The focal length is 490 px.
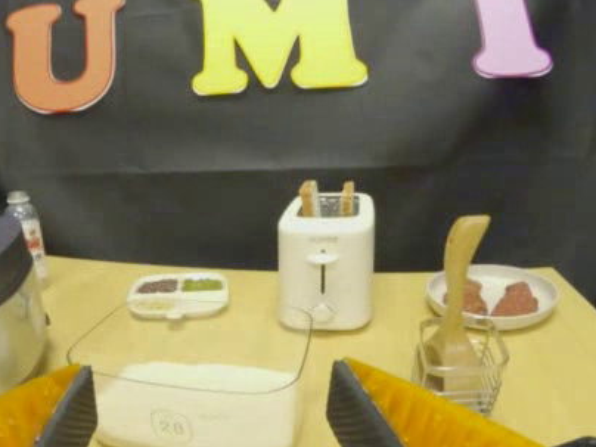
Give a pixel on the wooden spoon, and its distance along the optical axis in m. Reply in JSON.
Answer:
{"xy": [455, 272], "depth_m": 0.385}

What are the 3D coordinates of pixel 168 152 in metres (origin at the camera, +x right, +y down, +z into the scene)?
(-0.265, -0.166, 0.943)

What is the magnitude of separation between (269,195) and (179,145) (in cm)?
22.0

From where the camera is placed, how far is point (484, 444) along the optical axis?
99 mm

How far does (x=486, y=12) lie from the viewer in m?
0.809

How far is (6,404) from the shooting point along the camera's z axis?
0.107 m

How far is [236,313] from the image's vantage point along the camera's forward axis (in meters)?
0.699

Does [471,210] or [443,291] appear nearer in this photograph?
[443,291]

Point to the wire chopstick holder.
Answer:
(459,382)

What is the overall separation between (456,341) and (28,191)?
3.212 ft

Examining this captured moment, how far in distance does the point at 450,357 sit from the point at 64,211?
90.2cm

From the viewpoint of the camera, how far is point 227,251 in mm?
977

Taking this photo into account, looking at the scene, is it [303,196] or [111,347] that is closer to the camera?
[111,347]

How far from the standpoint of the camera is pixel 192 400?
393mm

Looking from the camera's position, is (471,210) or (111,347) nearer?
(111,347)

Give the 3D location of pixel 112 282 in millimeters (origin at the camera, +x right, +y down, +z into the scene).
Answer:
(-334, 128, 816)

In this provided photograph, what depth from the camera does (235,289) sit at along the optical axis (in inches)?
31.28

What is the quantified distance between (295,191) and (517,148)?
18.03 inches

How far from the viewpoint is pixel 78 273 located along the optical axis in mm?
847
